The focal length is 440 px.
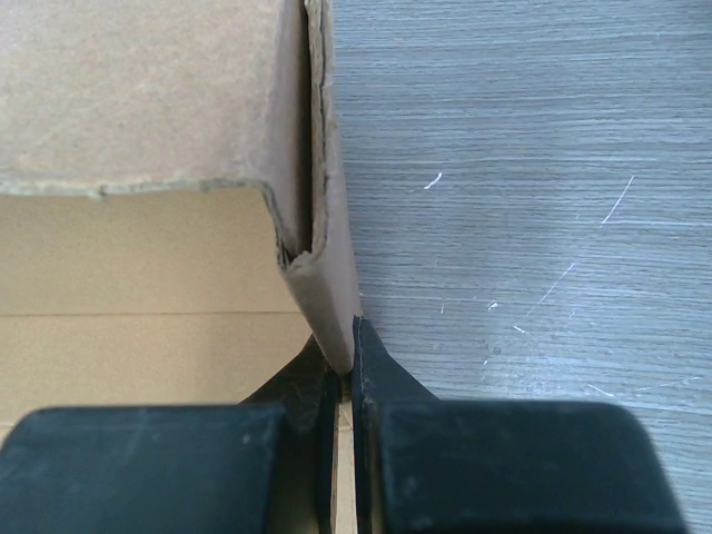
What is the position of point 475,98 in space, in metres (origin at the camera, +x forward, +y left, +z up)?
(0.232, -0.067, 0.093)

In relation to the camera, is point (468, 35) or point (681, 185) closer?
point (681, 185)

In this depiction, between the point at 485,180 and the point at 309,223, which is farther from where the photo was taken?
the point at 485,180

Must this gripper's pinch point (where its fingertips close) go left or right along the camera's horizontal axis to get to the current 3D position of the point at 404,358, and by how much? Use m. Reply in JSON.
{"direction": "right", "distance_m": 0.031}

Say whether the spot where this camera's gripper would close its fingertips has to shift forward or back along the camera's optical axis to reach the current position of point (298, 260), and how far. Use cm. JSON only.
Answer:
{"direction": "back", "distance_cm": 7.8}

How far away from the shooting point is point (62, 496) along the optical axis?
3.1 cm

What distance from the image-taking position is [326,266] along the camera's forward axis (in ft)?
0.25

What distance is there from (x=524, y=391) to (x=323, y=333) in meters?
0.17

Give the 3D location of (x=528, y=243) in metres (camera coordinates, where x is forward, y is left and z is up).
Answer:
(0.223, -0.092, 0.015)

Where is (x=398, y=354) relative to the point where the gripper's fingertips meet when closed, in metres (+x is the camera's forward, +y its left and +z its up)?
(0.080, -0.028, -0.025)

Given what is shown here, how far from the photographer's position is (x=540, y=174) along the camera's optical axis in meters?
0.22

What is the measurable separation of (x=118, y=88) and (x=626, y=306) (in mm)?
230

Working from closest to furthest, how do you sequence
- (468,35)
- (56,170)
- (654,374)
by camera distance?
(56,170) → (654,374) → (468,35)

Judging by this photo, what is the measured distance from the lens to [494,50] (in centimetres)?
23.2

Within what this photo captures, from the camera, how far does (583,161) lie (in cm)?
22.1

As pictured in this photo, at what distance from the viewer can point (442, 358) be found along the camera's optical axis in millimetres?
226

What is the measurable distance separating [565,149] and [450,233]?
7.2 centimetres

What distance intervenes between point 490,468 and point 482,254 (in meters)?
0.20

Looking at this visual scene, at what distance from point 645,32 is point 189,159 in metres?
0.26

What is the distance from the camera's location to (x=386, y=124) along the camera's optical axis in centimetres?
23.9

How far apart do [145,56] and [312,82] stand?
0.102ft

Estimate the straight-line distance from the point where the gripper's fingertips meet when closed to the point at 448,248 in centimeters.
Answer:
10.1

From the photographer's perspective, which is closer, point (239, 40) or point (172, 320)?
point (239, 40)

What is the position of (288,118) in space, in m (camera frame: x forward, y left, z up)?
(0.075, 0.011, 0.027)

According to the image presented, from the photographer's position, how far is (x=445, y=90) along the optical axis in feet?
0.77

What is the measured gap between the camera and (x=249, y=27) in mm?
79

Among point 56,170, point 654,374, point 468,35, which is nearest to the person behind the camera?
point 56,170
